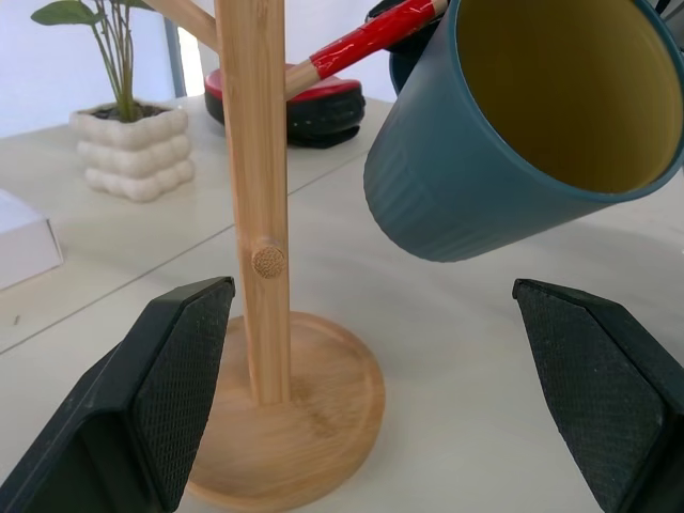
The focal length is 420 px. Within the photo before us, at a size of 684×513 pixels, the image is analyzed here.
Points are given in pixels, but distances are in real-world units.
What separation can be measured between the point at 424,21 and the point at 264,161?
7.1 cm

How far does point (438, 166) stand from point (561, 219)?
4.4 centimetres

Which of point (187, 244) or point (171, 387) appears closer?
point (171, 387)

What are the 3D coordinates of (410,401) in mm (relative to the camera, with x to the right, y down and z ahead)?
(40, 84, 244)

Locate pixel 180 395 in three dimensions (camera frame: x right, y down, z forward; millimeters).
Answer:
(-27, 23, 70)

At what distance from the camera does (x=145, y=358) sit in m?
0.063

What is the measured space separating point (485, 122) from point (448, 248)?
0.075m

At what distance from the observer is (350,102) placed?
530 mm

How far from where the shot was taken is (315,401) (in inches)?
9.21

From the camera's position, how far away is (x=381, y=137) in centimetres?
18.0

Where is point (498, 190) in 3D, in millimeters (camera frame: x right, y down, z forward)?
(47, -20, 126)

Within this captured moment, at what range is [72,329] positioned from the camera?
28.5cm

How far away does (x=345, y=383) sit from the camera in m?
0.244

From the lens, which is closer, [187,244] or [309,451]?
[309,451]

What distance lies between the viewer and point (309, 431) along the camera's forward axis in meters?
0.219

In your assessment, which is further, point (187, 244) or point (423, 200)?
point (187, 244)

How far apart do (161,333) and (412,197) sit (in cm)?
11.3

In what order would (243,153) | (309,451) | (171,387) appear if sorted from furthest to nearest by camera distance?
(309,451) > (243,153) > (171,387)

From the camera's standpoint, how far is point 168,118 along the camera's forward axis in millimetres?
422

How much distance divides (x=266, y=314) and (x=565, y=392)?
135 millimetres

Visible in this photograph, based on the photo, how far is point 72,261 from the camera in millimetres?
347

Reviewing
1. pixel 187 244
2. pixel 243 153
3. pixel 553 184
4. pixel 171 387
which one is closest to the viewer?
pixel 171 387

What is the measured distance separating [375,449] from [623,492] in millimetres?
170
